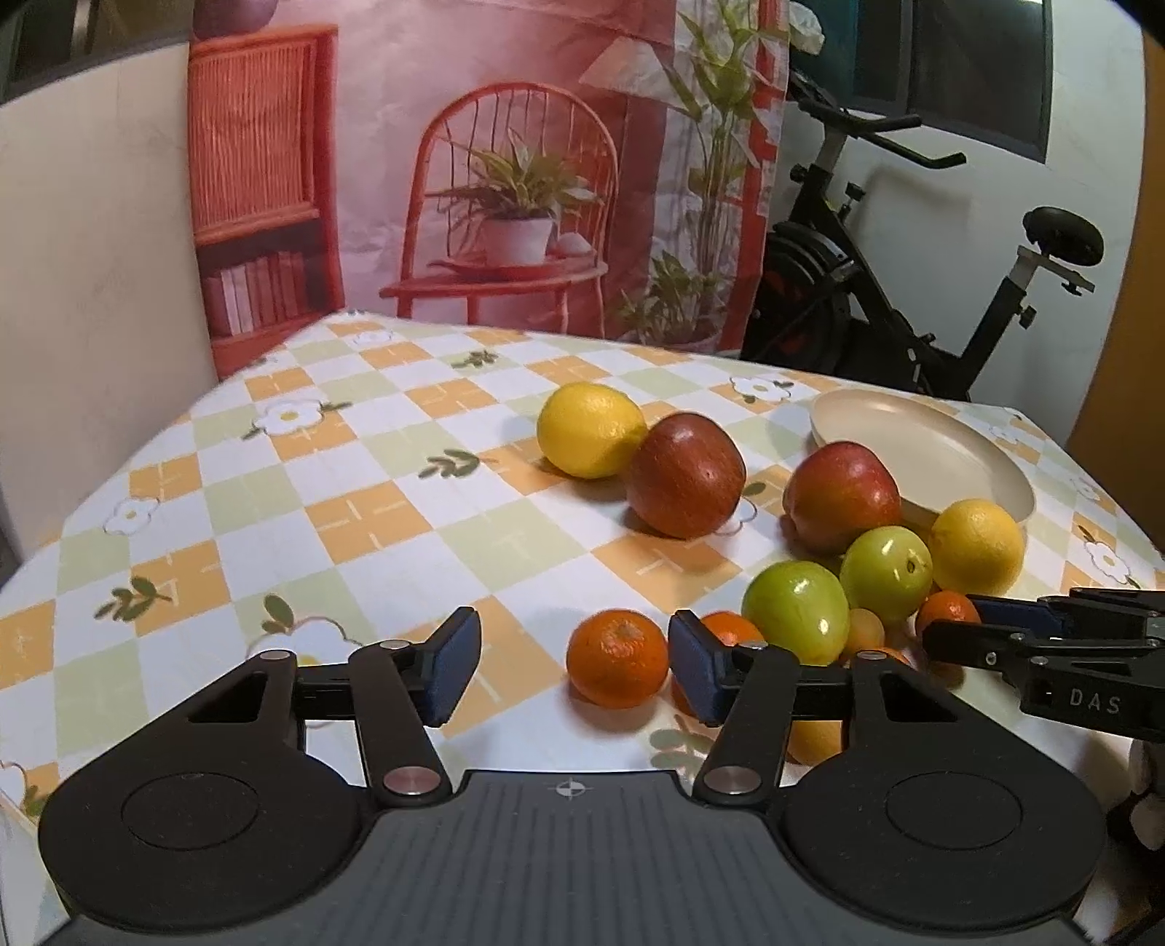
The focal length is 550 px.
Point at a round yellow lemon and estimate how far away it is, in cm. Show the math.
Location: (592, 428)
Endpoints: (561, 470), (614, 389)
Size in pixels = sqrt((614 - 561)^2 + (470 - 389)^2) = 97 px
True size: about 5.5 cm
Distance = focal length * true size / size in pixels = 550 * 5.5 / 97 = 31.2 cm
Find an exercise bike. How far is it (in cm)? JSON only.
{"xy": [802, 323], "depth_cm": 132.8}
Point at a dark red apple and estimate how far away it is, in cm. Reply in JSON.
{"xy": [839, 494], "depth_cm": 25.2}
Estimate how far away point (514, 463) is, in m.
0.334
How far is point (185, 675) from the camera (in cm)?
18.1
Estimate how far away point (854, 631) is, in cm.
20.5
